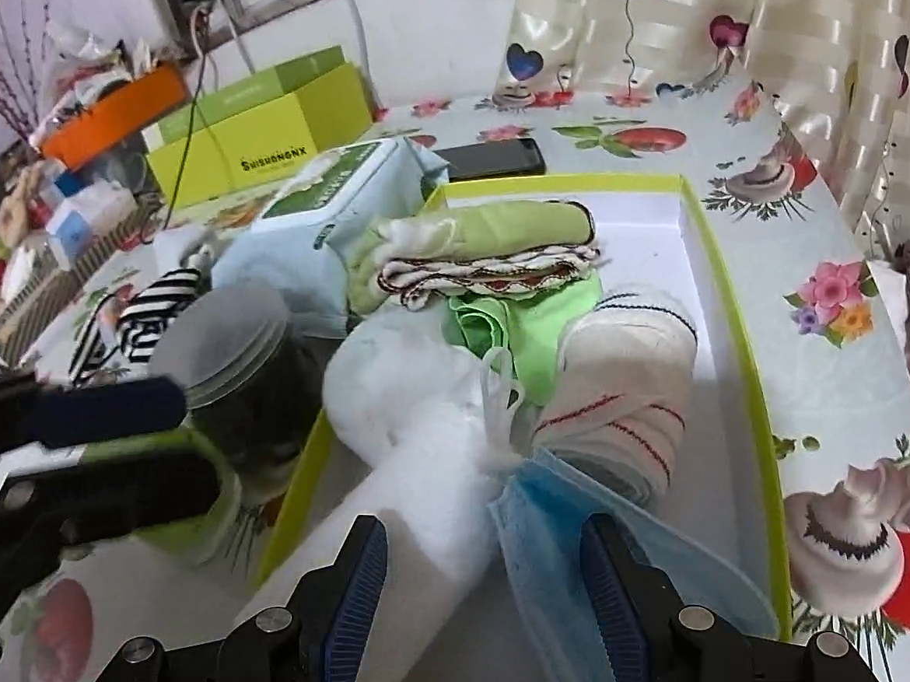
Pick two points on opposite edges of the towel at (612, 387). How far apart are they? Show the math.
Physical size ≈ 4.3 cm
Endpoints: (559, 372), (687, 408)
Apparent size = √((687 - 559)² + (408 - 372)²) = 133 px
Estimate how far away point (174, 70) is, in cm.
52.3
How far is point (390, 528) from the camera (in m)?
0.124
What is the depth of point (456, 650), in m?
0.139
